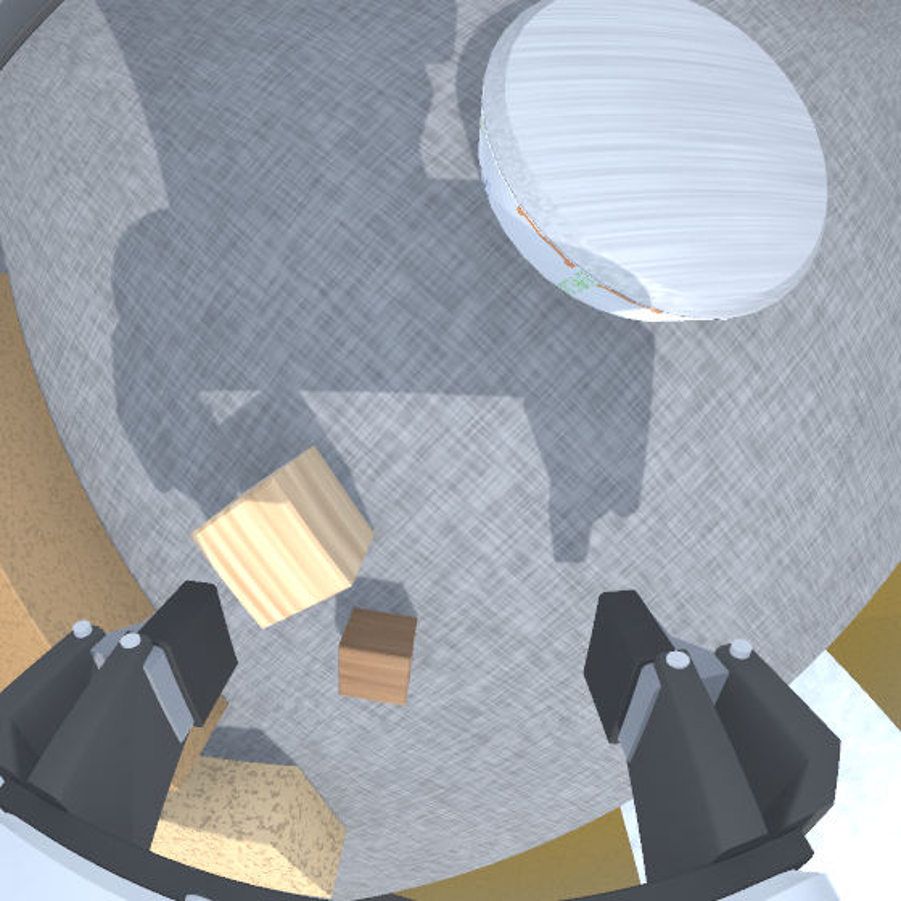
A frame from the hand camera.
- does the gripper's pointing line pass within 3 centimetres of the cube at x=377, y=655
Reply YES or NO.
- YES
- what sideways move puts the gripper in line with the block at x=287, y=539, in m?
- 0.025 metres to the left
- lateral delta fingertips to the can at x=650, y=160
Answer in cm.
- 4.9 centimetres to the right
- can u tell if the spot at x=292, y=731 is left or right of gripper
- Left
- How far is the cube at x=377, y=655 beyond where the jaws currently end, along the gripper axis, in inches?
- Around 0.4 inches
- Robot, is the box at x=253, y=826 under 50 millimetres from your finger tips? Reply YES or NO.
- NO
